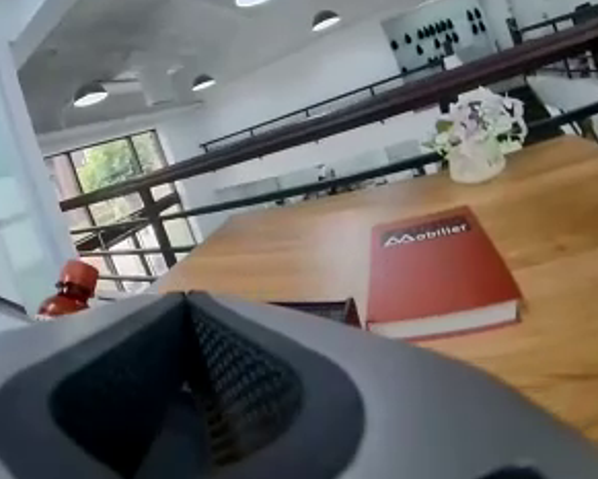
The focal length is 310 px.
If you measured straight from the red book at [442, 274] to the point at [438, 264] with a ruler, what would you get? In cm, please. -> 2.5 cm.
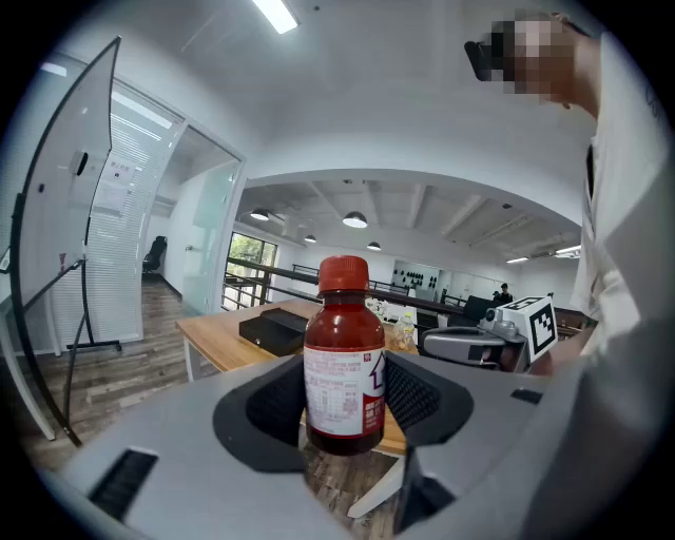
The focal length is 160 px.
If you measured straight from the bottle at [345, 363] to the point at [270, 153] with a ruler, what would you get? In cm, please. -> 275.6 cm.
